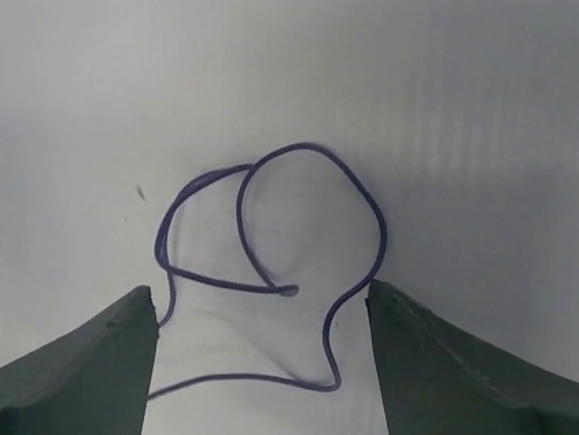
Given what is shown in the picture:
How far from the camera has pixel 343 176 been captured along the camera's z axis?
0.504 ft

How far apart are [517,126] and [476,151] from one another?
0.011 m

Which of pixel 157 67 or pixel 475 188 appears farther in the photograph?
pixel 157 67

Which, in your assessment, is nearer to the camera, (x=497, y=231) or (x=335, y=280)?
(x=497, y=231)

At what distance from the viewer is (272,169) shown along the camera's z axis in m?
0.166

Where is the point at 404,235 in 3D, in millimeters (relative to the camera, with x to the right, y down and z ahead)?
(31, 5, 146)

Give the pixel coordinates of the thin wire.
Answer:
(301, 147)

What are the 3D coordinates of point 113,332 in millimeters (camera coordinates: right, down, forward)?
(-36, 23, 106)

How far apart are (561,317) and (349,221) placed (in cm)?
5.9

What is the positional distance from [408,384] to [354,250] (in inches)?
1.98

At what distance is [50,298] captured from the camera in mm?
235

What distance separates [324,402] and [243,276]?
0.156 feet

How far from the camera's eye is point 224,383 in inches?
7.34

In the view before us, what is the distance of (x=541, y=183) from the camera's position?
0.418 ft

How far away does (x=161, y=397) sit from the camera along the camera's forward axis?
8.05 inches

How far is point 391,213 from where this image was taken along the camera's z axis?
0.484ft

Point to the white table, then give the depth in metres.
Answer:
[445, 61], 0.136 metres

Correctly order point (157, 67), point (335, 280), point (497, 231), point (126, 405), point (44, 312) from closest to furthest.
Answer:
1. point (126, 405)
2. point (497, 231)
3. point (335, 280)
4. point (157, 67)
5. point (44, 312)

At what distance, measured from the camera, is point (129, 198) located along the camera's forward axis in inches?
7.91
